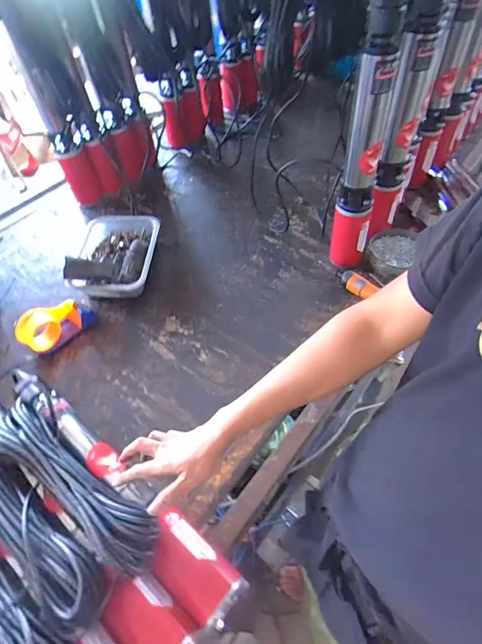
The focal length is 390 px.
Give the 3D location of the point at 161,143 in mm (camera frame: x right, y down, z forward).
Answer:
(-270, -607, 1333)

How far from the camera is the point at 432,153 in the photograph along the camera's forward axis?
1.12m

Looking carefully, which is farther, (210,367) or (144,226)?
(144,226)

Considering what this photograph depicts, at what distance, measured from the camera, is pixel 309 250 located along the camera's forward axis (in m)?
1.04

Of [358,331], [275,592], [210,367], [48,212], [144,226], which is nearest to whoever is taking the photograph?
[358,331]

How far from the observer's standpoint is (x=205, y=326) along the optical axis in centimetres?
89.6

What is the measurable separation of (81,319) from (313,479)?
3.041 feet

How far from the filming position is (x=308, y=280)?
0.98m

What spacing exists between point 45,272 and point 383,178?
90.2 cm

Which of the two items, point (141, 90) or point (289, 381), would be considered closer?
point (289, 381)

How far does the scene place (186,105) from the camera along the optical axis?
4.163 feet

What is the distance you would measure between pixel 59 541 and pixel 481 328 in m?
0.58

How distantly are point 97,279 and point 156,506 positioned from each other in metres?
0.58

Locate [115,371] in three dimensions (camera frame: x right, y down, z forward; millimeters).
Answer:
(-261, 104, 829)

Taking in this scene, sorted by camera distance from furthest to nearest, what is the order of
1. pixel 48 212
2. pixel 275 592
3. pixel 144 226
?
1. pixel 275 592
2. pixel 48 212
3. pixel 144 226

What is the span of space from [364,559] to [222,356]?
1.642 feet

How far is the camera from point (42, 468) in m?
0.61

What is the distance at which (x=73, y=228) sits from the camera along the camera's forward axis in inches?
46.69

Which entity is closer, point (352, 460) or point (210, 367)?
point (352, 460)

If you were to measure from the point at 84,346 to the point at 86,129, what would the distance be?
629 mm

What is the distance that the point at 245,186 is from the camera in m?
1.26

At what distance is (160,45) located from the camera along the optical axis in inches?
35.51

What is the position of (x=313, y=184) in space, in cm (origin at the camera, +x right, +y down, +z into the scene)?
(22.0, -42.0, 118.5)
